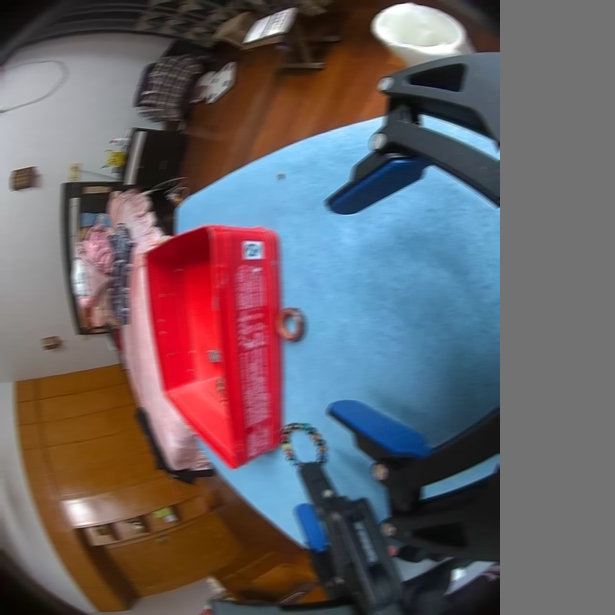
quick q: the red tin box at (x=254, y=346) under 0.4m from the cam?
Yes.
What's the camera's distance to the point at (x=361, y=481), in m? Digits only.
0.164
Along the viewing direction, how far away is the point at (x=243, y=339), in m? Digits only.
0.193
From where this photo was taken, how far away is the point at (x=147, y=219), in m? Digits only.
1.355
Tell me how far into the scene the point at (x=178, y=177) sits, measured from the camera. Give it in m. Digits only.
1.627
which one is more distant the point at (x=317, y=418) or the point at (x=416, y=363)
point at (x=317, y=418)
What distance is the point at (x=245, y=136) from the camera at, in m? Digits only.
0.975
